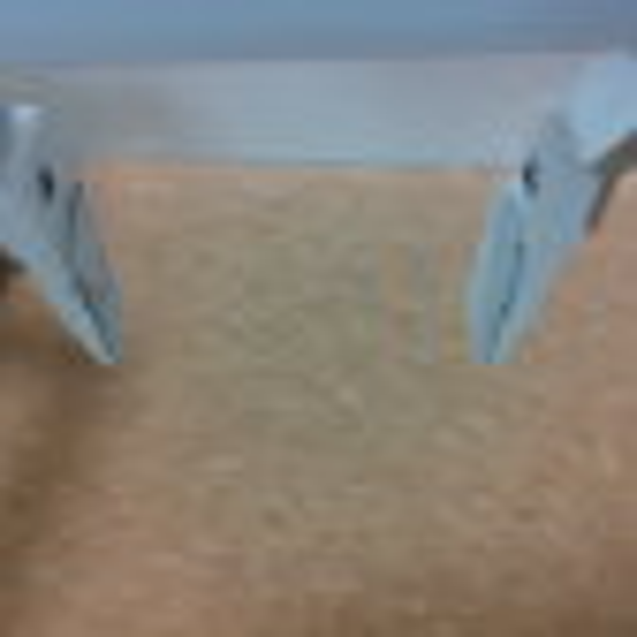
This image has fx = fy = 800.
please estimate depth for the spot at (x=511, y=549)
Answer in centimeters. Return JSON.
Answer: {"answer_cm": 29.5}
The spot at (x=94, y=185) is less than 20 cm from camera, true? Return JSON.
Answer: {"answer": false}
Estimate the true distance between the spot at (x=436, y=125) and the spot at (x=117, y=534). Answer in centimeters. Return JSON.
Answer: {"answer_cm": 26.5}
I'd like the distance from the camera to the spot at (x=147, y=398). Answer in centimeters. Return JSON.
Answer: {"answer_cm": 36.7}
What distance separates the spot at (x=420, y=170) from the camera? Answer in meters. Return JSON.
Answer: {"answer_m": 0.450}
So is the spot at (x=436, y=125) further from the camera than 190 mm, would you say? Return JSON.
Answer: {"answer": true}
